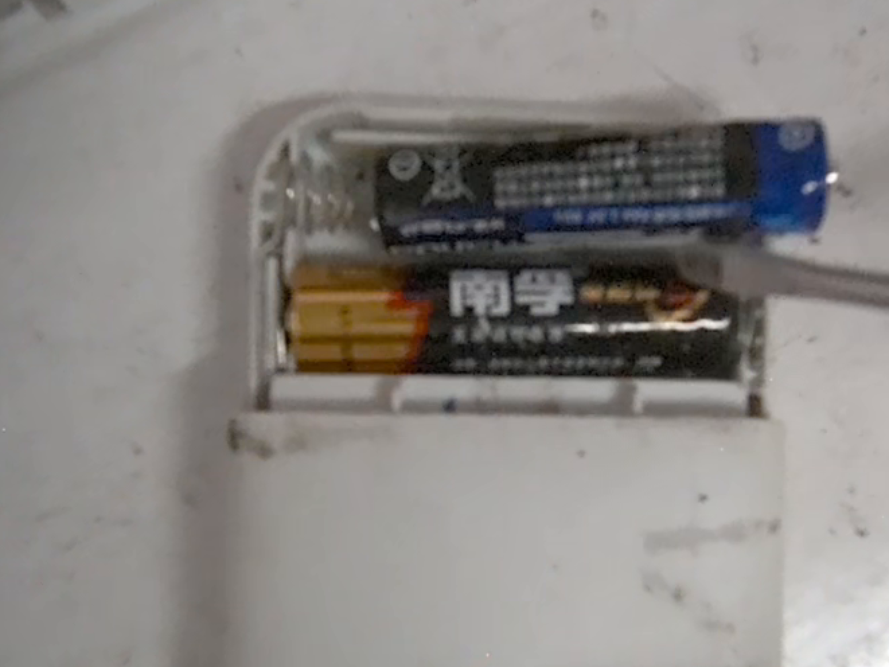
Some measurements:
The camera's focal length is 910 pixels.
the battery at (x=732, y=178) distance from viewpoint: 0.09 metres
